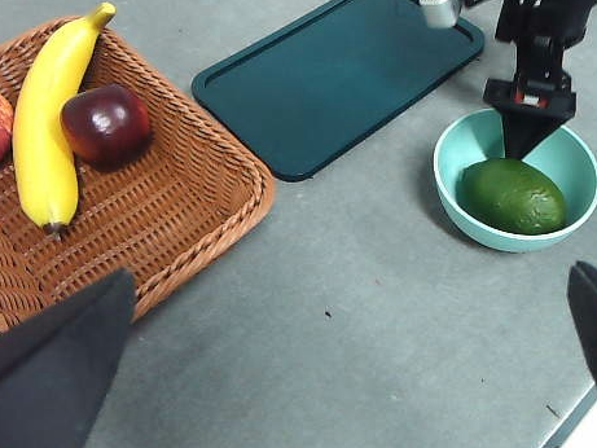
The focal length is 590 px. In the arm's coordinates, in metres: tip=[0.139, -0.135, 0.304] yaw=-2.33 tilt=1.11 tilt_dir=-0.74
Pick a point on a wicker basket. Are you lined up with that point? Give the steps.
Wicker basket: at (178, 205)
Spot straight below the gripper: below the image
Offset right in the image ≈ -0.148 m
Offset up in the image ≈ 0.215 m
Image right, in the arm's axes = (cos(yaw), sin(yaw)) = (cos(-2.33), sin(-2.33)) = (-0.688, -0.725)
Image up, in the arm's axes = (-sin(yaw), cos(yaw)) = (0.725, -0.688)
Move = offset right × image right + offset up × image up = -0.148 × (-0.688, -0.725) + 0.215 × (0.725, -0.688) = (0.258, -0.041) m
Goal = tip + move = (0.139, -0.135) + (0.258, -0.041) = (0.397, -0.176) m
Distance to move = √(0.258² + (-0.041)²) = 0.261 m
Lined up (within 0.02 m)? 0.261 ≥ 0.02, so no
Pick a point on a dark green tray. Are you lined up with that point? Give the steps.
Dark green tray: at (338, 77)
Spot straight below the gripper: below the image
Offset right in the image ≈ -0.025 m
Offset up in the image ≈ 0.360 m
Image right, in the arm's axes = (cos(yaw), sin(yaw)) = (cos(-2.33), sin(-2.33)) = (-0.688, -0.725)
Image up, in the arm's axes = (-sin(yaw), cos(yaw)) = (0.725, -0.688)
Move = offset right × image right + offset up × image up = -0.025 × (-0.688, -0.725) + 0.360 × (0.725, -0.688) = (0.278, -0.230) m
Goal = tip + move = (0.139, -0.135) + (0.278, -0.230) = (0.417, -0.365) m
Distance to move = √(0.278² + (-0.230)²) = 0.361 m
Lined up (within 0.02 m)? 0.361 ≥ 0.02, so no
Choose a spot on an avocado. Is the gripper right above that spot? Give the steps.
Avocado: at (513, 196)
Spot straight below the gripper: below the image
Offset right in the image ≈ 0.109 m
Offset up in the image ≈ 0.207 m
Image right, in the arm's axes = (cos(yaw), sin(yaw)) = (cos(-2.33), sin(-2.33)) = (-0.688, -0.725)
Image up, in the arm's axes = (-sin(yaw), cos(yaw)) = (0.725, -0.688)
Move = offset right × image right + offset up × image up = 0.109 × (-0.688, -0.725) + 0.207 × (0.725, -0.688) = (0.075, -0.221) m
Goal = tip + move = (0.139, -0.135) + (0.075, -0.221) = (0.214, -0.356) m
Distance to move = √(0.075² + (-0.221)²) = 0.233 m
Lined up (within 0.02 m)? 0.233 ≥ 0.02, so no
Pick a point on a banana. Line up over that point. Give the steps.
Banana: at (51, 121)
Spot straight below the gripper: below the image
Offset right in the image ≈ -0.243 m
Offset up in the image ≈ 0.262 m
Image right, in the arm's axes = (cos(yaw), sin(yaw)) = (cos(-2.33), sin(-2.33)) = (-0.688, -0.725)
Image up, in the arm's axes = (-sin(yaw), cos(yaw)) = (0.725, -0.688)
Move = offset right × image right + offset up × image up = -0.243 × (-0.688, -0.725) + 0.262 × (0.725, -0.688) = (0.357, -0.004) m
Goal = tip + move = (0.139, -0.135) + (0.357, -0.004) = (0.496, -0.139) m
Distance to move = √(0.357² + (-0.004)²) = 0.357 m
Already lined up (within 0.02 m)? 0.357 ≥ 0.02, so no
